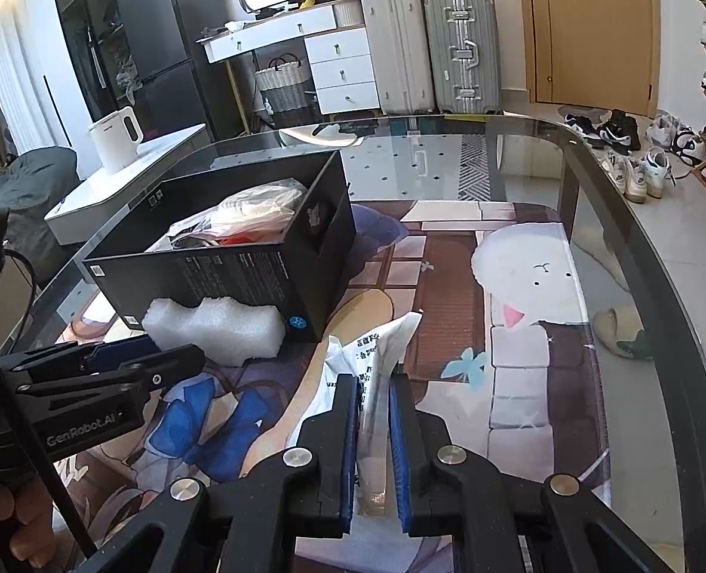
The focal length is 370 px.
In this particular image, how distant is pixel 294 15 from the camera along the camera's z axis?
153.8 cm

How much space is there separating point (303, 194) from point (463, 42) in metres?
1.71

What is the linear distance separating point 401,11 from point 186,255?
1823 millimetres

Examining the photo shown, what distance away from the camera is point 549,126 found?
457 mm

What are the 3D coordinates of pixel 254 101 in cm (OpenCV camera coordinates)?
(-69.6, -128.2, 225.2)

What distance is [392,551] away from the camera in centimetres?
12.4

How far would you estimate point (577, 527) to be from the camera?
4.8 cm

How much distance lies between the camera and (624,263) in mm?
222

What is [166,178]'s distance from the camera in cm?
59.9

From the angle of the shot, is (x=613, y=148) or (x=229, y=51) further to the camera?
(x=229, y=51)

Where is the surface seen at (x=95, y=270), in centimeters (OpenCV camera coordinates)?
(-19.0, -1.3, 22.1)

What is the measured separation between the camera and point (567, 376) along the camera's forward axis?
6.60 inches

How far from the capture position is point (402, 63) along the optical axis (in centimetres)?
160.3

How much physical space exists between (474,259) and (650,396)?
6.02 inches

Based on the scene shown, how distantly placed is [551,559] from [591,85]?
8.438ft

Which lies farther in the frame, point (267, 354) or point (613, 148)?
point (613, 148)

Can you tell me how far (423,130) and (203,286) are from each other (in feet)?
1.36

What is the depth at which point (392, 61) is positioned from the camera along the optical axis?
1.61 m

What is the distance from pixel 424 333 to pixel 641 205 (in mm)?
1279

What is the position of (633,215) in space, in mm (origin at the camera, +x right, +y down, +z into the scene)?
(262, -69, 266)

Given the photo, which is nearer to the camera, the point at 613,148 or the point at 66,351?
the point at 66,351

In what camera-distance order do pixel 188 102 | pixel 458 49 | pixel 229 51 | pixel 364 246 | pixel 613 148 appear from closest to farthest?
pixel 364 246 < pixel 613 148 < pixel 458 49 < pixel 229 51 < pixel 188 102

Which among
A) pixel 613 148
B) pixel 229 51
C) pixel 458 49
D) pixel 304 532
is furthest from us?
pixel 229 51
